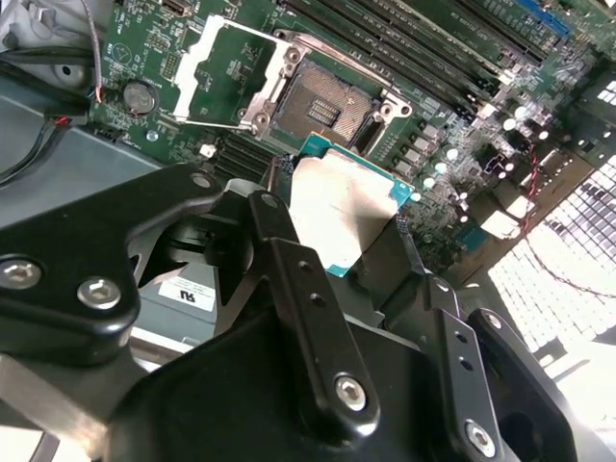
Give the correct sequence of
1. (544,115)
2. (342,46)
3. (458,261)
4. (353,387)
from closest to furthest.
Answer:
(353,387)
(342,46)
(544,115)
(458,261)

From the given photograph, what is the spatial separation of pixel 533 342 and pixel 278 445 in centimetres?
22.8

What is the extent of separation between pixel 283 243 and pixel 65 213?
0.045 m

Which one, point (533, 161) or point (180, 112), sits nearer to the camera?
point (180, 112)

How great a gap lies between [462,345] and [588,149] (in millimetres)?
225

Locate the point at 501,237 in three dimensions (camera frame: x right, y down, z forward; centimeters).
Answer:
(14.4, 0.6, 28.0)

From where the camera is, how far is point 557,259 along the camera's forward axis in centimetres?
24.2

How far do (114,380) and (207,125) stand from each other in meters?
0.232

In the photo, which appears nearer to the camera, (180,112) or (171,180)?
(171,180)

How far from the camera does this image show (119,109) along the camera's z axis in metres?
0.263

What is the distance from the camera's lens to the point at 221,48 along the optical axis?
0.784ft

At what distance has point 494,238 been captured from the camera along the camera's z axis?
0.295 m

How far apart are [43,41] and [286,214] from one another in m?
0.257

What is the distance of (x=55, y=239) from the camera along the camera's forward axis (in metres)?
0.067

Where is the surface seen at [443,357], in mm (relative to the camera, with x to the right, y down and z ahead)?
(30, 29, 84)

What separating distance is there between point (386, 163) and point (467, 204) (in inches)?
2.97

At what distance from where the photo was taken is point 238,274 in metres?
0.109

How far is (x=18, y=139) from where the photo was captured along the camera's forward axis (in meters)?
0.232

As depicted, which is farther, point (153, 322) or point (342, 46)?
point (342, 46)

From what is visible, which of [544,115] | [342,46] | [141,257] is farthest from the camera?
[544,115]

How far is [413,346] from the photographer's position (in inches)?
3.66

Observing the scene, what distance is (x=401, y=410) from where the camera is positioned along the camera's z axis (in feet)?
0.239

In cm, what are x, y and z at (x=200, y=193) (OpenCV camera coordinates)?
(-2.8, -0.9, 9.9)
